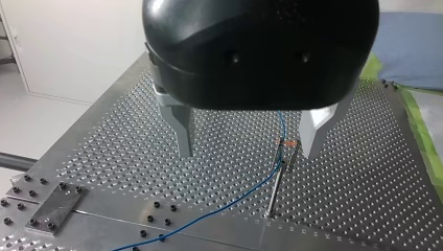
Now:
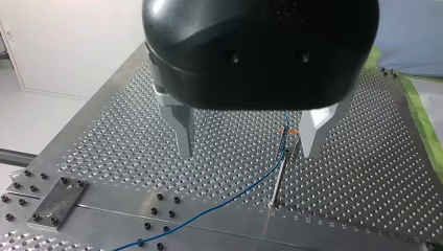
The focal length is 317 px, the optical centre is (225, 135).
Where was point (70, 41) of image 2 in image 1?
[75, 47]
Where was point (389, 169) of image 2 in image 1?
[386, 182]
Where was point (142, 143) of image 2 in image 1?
[141, 151]
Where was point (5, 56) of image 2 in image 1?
[11, 61]
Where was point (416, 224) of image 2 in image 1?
[412, 238]
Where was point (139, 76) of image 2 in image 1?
[141, 84]
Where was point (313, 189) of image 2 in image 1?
[310, 201]
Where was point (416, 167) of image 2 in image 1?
[414, 180]
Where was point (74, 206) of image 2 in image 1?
[72, 212]
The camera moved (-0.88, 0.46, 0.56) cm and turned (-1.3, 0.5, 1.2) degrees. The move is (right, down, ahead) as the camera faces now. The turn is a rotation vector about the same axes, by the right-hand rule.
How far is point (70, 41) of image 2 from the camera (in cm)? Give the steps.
Same point in image 1: (75, 47)
Lens distortion: small
With the camera's turn undone = (75, 47) rotated by (1.3, -0.5, -1.2) degrees = (69, 42)
Shift in x = 69 - 70 = -1 px, too small to triangulate
Depth ≈ 169.8 cm
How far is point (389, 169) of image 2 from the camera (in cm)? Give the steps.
Same point in image 1: (386, 182)
Lens distortion: small
With the camera's turn undone = (386, 182) rotated by (1.3, -0.5, -1.2) degrees = (383, 171)
Shift in x = 383 - 389 = -6 px, too small to triangulate
Depth ≈ 65.8 cm
